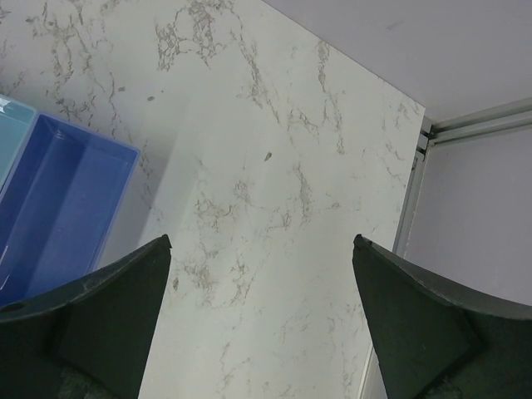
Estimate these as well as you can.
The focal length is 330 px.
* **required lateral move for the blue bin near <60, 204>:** left
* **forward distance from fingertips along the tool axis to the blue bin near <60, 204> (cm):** 11
